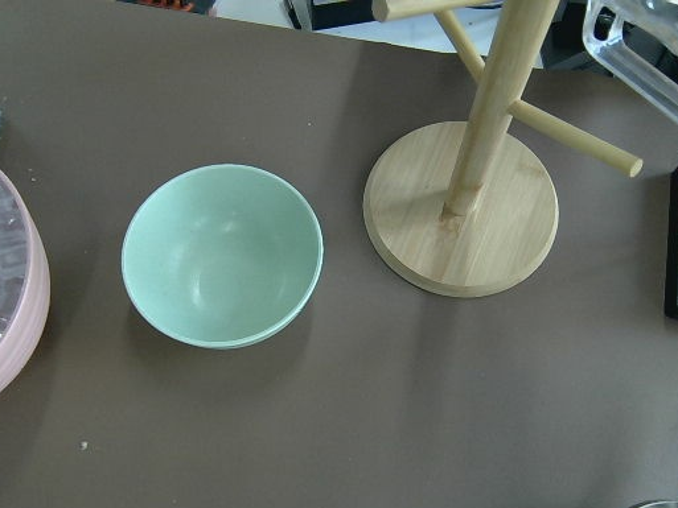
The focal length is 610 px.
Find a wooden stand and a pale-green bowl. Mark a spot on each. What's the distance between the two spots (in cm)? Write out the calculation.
Wooden stand: at (460, 201), depth ≈ 44.7 cm
Pale-green bowl: at (222, 254), depth ≈ 45.7 cm
Difference across the image ≈ 18.0 cm
Depth difference = 45.7 - 44.7 = 1.0 cm
Total distance = sqrt(difference across the image^2 + depth difference^2) = sqrt(18.0^2 + 1.0^2) = 18.0 cm
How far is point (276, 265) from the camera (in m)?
0.45
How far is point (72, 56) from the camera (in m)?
0.53
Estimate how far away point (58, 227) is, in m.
0.48
